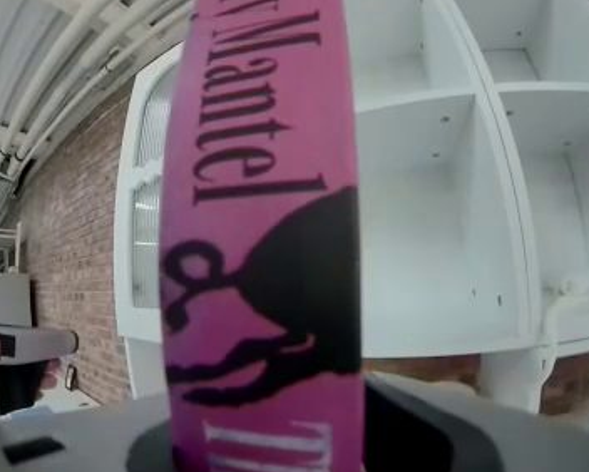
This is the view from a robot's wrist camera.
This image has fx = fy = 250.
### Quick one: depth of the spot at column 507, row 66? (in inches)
It's 16.6 in away.

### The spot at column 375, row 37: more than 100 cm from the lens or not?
no

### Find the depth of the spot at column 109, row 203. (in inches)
It's 43.5 in away.

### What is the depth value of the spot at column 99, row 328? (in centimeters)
The spot at column 99, row 328 sits about 106.4 cm away.

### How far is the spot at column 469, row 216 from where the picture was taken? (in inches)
Roughly 14.5 in.

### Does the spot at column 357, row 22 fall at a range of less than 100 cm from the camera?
yes

